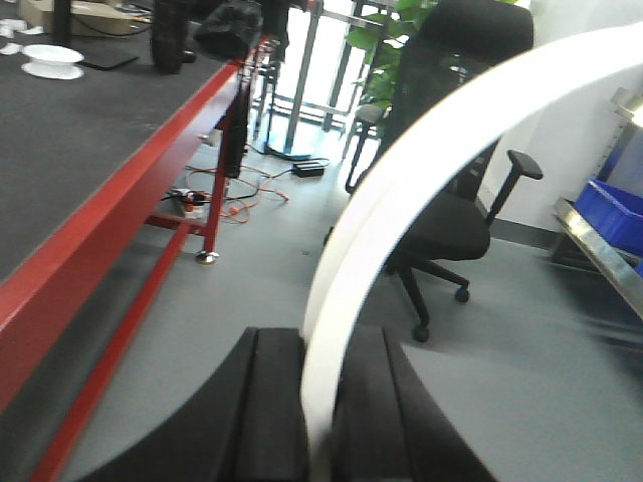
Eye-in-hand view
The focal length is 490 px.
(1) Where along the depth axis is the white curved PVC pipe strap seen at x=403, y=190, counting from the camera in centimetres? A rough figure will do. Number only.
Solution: 9
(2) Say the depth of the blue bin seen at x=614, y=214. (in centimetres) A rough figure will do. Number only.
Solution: 191
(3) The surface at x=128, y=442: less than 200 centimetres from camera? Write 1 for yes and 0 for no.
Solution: 1
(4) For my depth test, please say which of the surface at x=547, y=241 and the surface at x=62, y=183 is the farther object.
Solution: surface at x=547, y=241
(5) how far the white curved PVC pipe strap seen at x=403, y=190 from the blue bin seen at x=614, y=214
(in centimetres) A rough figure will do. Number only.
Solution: 216
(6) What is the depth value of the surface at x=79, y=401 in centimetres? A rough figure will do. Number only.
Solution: 108
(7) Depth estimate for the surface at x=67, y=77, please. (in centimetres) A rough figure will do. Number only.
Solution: 98
